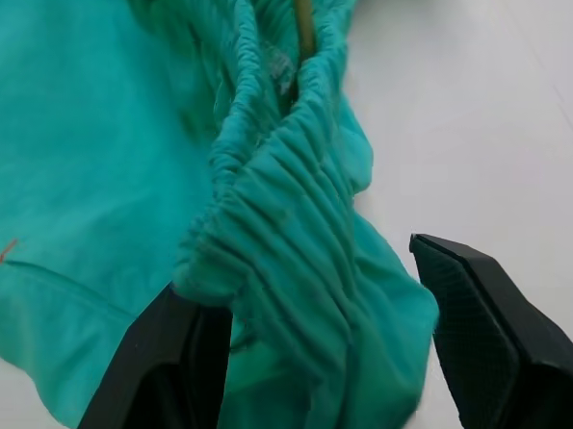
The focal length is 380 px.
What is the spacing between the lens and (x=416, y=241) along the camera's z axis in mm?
94

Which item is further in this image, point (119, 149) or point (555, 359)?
point (119, 149)

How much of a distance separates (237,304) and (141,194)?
0.08 meters

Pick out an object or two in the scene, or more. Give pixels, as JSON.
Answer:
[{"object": "wire", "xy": [303, 18]}]

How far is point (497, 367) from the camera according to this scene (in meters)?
0.07

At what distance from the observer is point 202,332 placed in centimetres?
6.5

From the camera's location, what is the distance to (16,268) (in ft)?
0.38

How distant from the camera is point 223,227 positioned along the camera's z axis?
63mm

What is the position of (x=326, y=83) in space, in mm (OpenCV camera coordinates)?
(8, -27, 78)

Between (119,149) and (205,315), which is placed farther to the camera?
(119,149)

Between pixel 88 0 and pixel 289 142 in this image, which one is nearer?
pixel 289 142

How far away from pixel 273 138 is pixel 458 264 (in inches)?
1.79

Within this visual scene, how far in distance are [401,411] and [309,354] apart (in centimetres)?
2.0

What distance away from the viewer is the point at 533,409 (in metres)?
0.06

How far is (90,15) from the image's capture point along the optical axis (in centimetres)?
15.1

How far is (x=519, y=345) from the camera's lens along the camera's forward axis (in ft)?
0.20

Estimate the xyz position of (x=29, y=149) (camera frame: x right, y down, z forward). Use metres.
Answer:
(-0.091, -0.023, 0.134)
